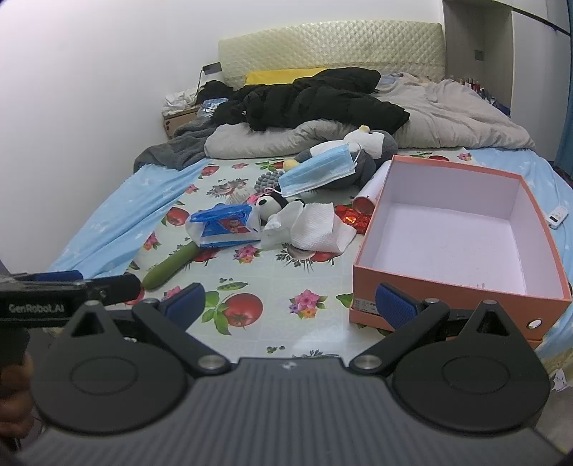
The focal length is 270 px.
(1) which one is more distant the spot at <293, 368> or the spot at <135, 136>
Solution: spot at <135, 136>
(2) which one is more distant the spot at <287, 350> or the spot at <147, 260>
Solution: spot at <147, 260>
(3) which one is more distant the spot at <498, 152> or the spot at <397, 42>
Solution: spot at <397, 42>
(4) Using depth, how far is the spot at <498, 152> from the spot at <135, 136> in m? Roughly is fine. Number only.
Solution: 2.06
